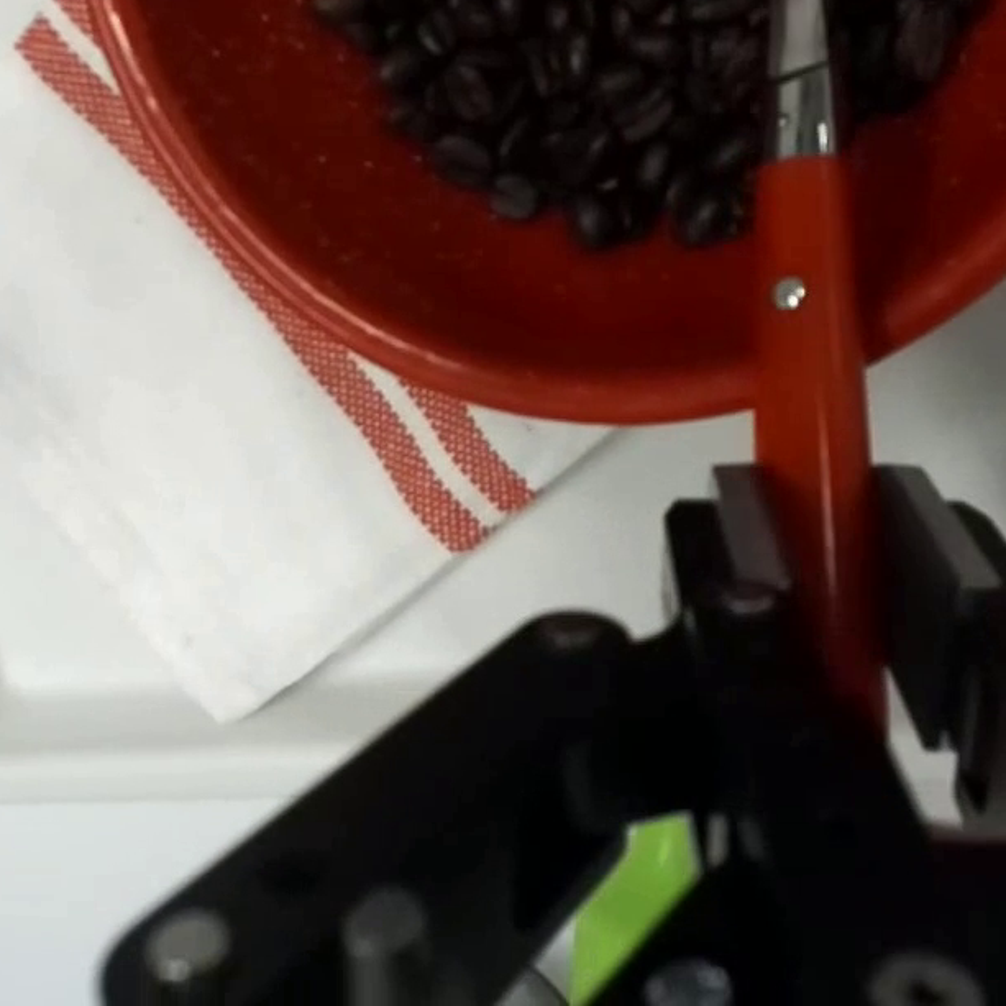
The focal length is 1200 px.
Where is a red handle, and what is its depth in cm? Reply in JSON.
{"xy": [808, 401], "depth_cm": 16.5}
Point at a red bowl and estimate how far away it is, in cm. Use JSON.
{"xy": [552, 330], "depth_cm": 20.8}
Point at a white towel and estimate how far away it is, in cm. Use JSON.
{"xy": [268, 483], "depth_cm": 27.8}
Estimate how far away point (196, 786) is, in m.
0.300
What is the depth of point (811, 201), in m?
0.172
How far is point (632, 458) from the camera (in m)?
0.265
